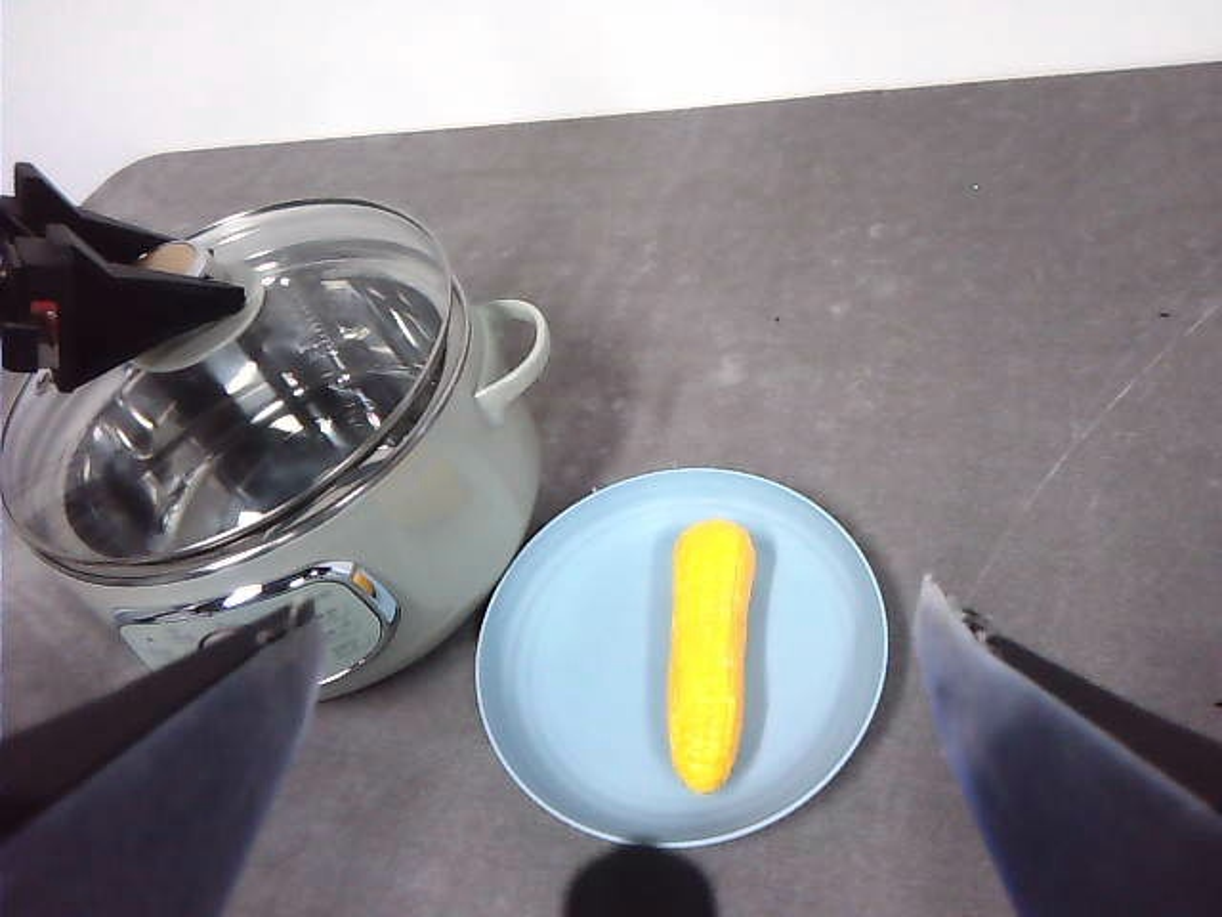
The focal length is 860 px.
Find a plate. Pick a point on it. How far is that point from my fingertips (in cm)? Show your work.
Where the fingertips would meet: at (625, 621), depth ≈ 13.4 cm
Plate: at (575, 639), depth ≈ 45.0 cm
Forward = object depth - fingertip depth = 45.0 - 13.4 = 31.6 cm
Right of the fingertips ≈ -2.6 cm
Down from the fingertips ≈ 7.0 cm
Straight-line distance = √(forward² + right² + down²) = √(31.6² + (-2.6)² + 7.0²) = 32.5 cm
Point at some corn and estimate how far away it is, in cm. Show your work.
Location: (715, 553)
Opposite edges: (702, 792), (717, 521)
Span in pixels = √((717 - 702)² + (792 - 521)²) = 271 px
True span ≈ 12.9 cm
Depth = focal length · true span / span in pixels = 860 · 12.9 / 271 = 40.9 cm
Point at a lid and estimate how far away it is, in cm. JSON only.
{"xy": [210, 440], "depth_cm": 51.0}
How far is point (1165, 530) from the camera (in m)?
0.422
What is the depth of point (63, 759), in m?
0.081
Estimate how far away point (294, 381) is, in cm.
52.4
